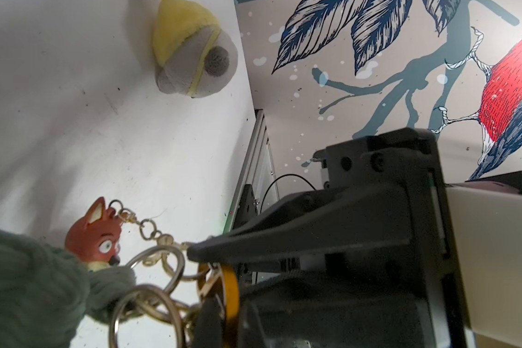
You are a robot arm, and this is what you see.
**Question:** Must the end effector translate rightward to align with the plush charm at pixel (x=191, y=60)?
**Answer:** No

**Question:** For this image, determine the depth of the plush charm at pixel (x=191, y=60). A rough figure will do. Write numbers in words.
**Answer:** Two hundred forty-seven millimetres

